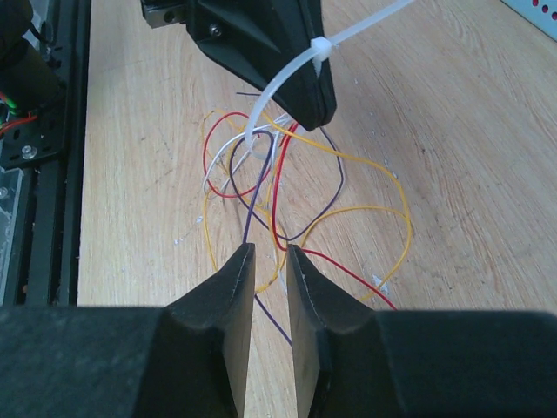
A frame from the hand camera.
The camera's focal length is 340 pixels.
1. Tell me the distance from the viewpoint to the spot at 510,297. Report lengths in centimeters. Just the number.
25.4
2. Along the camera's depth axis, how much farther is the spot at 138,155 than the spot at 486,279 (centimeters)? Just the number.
9.9
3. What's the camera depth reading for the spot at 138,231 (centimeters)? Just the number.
31.5
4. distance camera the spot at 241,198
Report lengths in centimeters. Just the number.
32.1
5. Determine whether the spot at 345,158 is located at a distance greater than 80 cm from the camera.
nope
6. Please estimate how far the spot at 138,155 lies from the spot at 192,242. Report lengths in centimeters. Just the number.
12.7
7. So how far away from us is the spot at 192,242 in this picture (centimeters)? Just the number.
30.4
